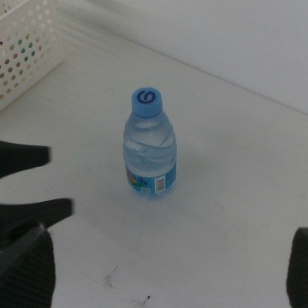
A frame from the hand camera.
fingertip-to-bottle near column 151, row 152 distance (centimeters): 30.8
